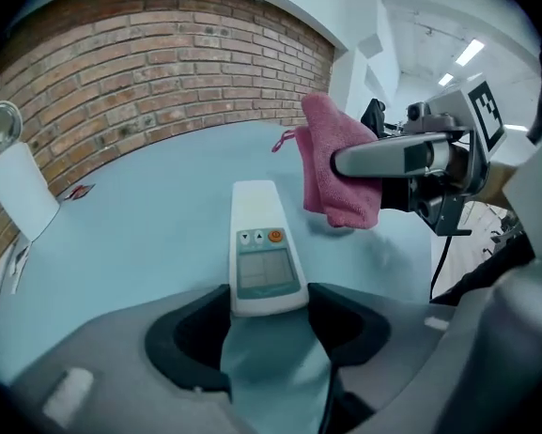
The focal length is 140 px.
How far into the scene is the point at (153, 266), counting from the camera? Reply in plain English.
Approximately 11 cm.

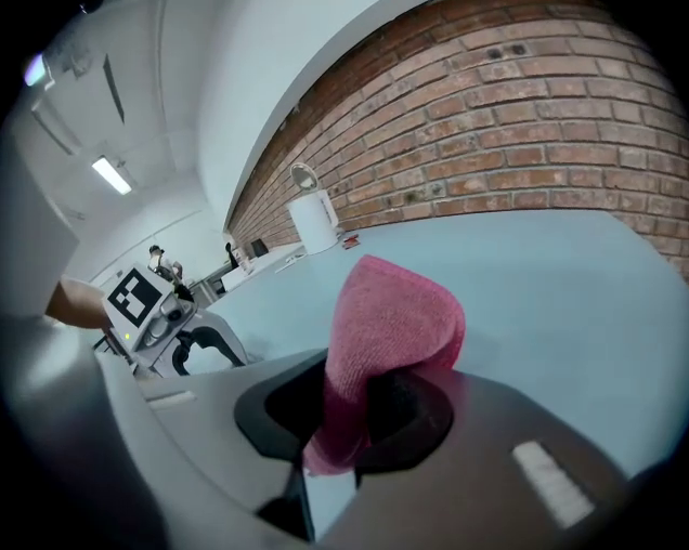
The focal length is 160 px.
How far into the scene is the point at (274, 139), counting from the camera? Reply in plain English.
Approximately 77 cm.

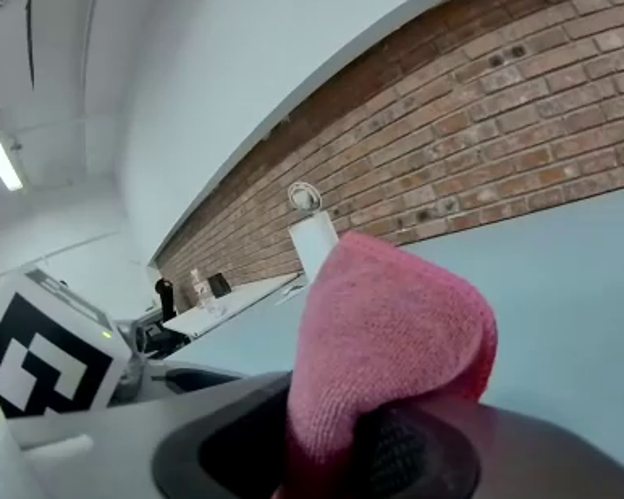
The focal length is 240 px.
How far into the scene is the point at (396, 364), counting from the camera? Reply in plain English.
Approximately 7 cm.

